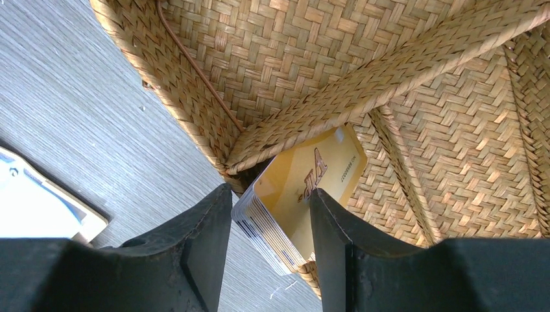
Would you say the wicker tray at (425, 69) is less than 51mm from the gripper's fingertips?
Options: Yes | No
No
